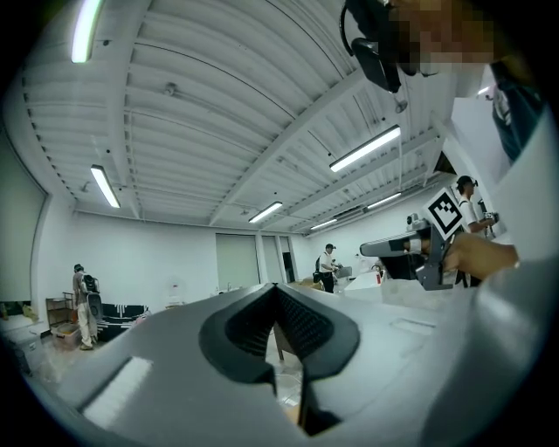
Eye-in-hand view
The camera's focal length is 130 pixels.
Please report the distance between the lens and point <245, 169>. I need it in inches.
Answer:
approx. 84 inches
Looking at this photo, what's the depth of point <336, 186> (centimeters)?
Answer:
approx. 297 centimeters
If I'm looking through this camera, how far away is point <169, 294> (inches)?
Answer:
approx. 93 inches
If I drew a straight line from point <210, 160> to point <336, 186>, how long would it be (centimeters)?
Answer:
approx. 274 centimeters
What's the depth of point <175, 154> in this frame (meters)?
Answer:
approx. 1.47 meters
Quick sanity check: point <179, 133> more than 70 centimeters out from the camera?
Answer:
yes
